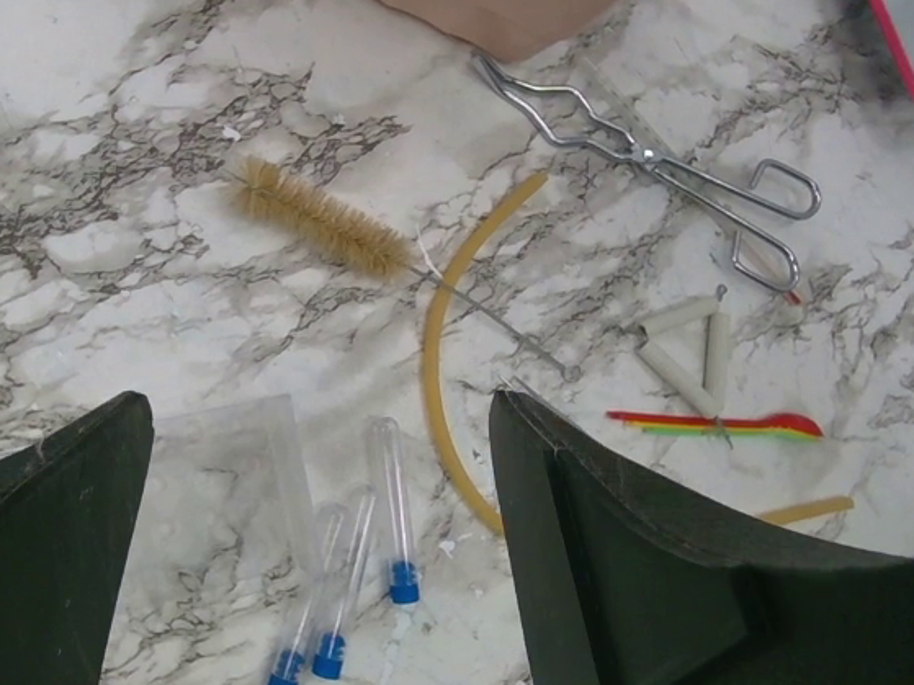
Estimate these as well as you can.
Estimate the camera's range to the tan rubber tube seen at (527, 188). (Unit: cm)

about 37.9 cm

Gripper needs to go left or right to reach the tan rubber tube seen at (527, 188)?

right

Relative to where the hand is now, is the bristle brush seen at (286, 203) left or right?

left

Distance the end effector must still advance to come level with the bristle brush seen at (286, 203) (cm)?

about 16.1 cm

